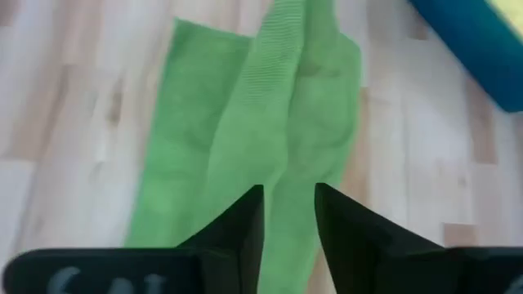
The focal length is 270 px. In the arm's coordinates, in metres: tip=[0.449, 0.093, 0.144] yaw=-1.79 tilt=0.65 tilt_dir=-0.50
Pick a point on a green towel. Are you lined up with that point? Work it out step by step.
Green towel: at (257, 115)
Going straight down, the gripper lands at: (244, 211)
Error right in the image ~ 0.010 m
Error up in the image ~ 0.091 m
Image right, in the arm's axes = (cos(yaw), sin(yaw)) = (cos(-1.79), sin(-1.79)) = (-0.217, -0.976)
Image up, in the arm's axes = (-sin(yaw), cos(yaw)) = (0.976, -0.217)
Move = error right * image right + error up * image up = 0.010 * (-0.217, -0.976) + 0.091 * (0.976, -0.217) = (0.087, -0.030) m
Target = tip + move = (0.449, 0.093) + (0.087, -0.030) = (0.536, 0.063) m
Distance to move = sqrt(0.087**2 + (-0.030)**2) = 0.092 m
Lined up (within 0.02 m)? 0.092 >= 0.02, so no
